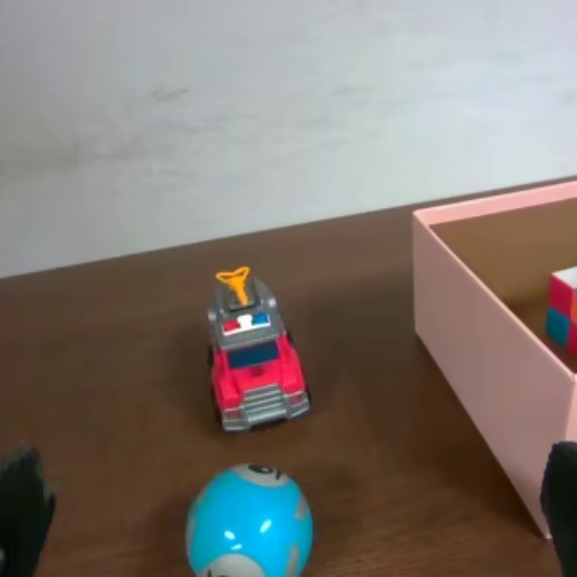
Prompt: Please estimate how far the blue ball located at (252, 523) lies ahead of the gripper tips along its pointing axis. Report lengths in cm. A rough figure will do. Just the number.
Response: 9

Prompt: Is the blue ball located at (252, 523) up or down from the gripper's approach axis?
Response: down

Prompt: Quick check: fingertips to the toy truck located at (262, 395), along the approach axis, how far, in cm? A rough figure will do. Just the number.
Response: 19

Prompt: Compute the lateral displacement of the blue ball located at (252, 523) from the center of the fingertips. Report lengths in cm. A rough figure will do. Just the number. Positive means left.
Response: 2

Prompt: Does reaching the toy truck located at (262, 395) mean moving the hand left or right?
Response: left

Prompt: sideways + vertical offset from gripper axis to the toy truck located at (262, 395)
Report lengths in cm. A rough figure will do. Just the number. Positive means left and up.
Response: [2, -13]

